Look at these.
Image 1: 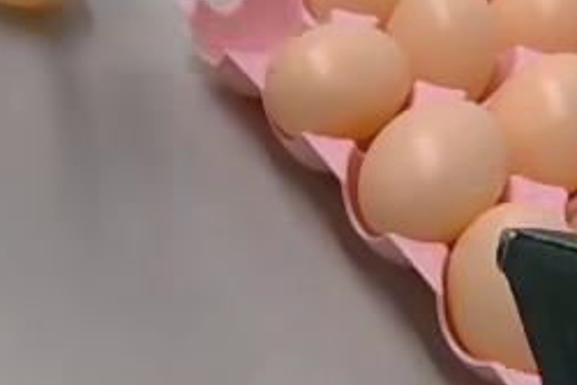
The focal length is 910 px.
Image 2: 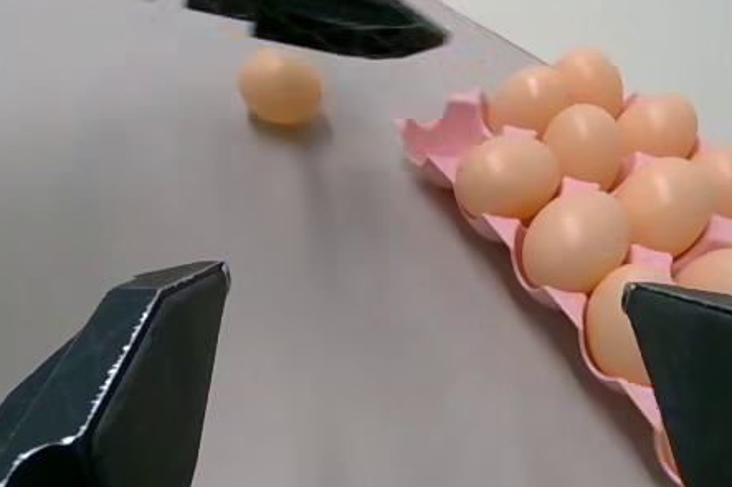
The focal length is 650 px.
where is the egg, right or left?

right

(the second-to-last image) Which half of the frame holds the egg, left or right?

right

